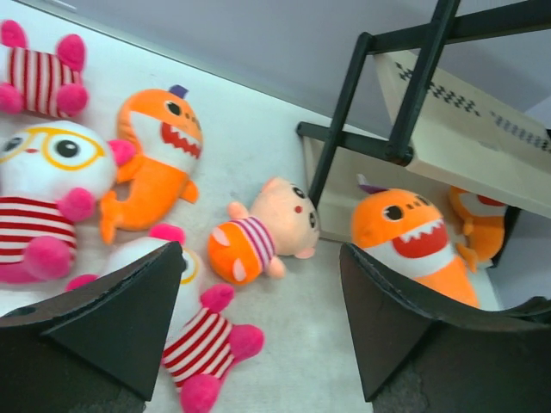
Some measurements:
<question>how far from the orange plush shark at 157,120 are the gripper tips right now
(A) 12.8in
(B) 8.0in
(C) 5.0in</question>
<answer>A</answer>
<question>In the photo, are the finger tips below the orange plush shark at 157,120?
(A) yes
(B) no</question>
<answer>A</answer>
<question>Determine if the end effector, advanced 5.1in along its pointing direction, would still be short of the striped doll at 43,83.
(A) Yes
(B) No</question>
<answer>A</answer>
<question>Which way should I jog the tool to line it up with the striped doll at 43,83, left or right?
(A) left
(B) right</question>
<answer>A</answer>
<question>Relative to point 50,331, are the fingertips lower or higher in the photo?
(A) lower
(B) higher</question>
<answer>B</answer>
